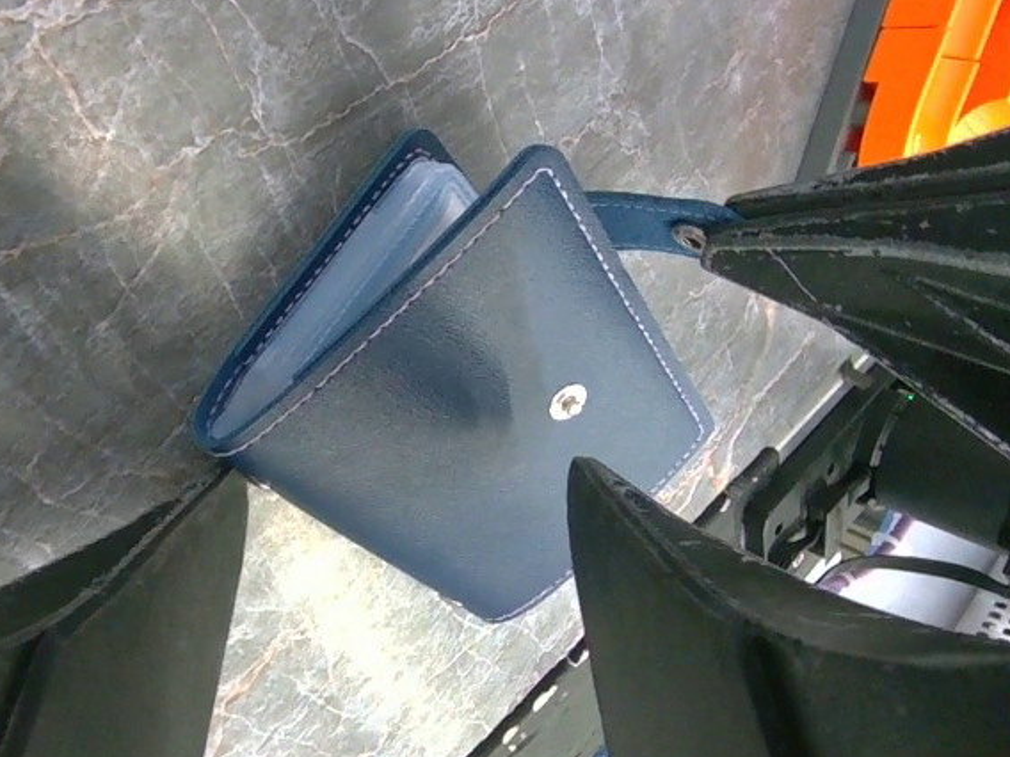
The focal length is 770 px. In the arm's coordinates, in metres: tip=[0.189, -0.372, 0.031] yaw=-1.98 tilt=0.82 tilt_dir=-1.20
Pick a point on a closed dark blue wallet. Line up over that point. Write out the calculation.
Closed dark blue wallet: pixel (464, 418)
Spot straight below the gripper: (402, 478)
Error right in the image ≈ 0.010 m
Error up in the image ≈ 0.011 m
Image right, in the arm's axes = (cos(yaw), sin(yaw)) = (cos(-1.98), sin(-1.98)) = (-0.398, -0.917)
Image up, in the arm's axes = (-sin(yaw), cos(yaw)) = (0.917, -0.398)
Move = error right · image right + error up · image up = 0.010 · (-0.398, -0.917) + 0.011 · (0.917, -0.398) = (0.006, -0.014) m
Target = tip + move = (0.189, -0.372) + (0.006, -0.014) = (0.195, -0.386) m
Length of the move = √(0.006² + (-0.014)²) = 0.015 m
Already lined up (within 0.02 m)? 0.015 < 0.02, so yes
